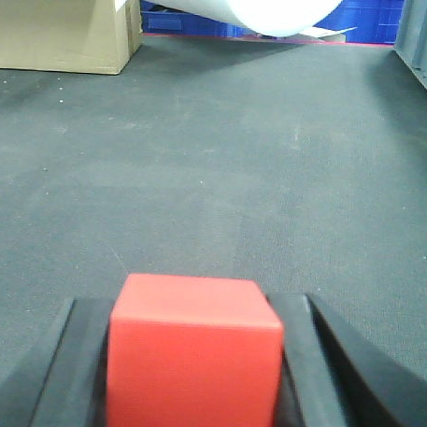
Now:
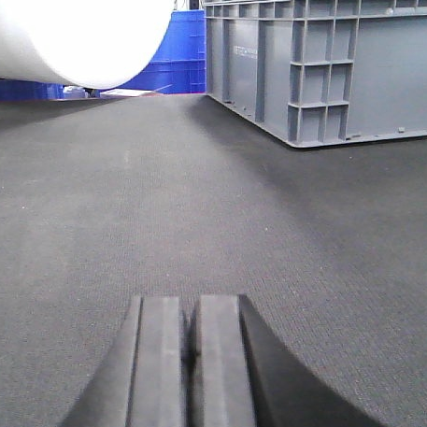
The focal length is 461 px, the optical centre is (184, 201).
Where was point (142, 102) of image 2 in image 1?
[321, 53]
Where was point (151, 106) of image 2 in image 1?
[330, 62]
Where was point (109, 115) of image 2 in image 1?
[285, 69]
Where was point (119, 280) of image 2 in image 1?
[276, 284]
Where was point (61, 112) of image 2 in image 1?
[238, 58]
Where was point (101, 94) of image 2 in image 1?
[280, 39]
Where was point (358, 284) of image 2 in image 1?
out of view
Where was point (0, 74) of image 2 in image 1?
[188, 12]
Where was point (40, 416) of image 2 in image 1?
hidden
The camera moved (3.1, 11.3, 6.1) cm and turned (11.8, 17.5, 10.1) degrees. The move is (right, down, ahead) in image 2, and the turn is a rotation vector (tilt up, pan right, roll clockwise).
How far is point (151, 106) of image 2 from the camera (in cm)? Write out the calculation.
Match in image 1: (330, 62)
Lens distortion: small
Without the rotation = (330, 62) rotated by (-11.8, -17.5, -10.1) degrees = (166, 155)
Shift in y = 155 − 106 = 49 px
Pixels from centre = 155 − 201 = -46 px
Depth = (focal length × move down − pixels from centre × move ahead) / shift = (461 × 11.3 − (-46) × 6.1) / 49 = (5209.3 − (-280.6)) / 49 = 5489.9 / 49 = 112.0 cm
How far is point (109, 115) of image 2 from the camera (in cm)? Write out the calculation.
Match in image 1: (285, 69)
Lens distortion: small
Without the rotation = (285, 69) rotated by (-11.8, -17.5, -10.1) degrees = (126, 166)
Shift in y = 166 − 115 = 51 px
Pixels from centre = 166 − 201 = -35 px
Depth = (focal length × move down − pixels from centre × move ahead) / shift = (461 × 11.3 − (-35) × 6.1) / 51 = (5209.3 − (-213.5)) / 51 = 5422.8 / 51 = 106.3 cm
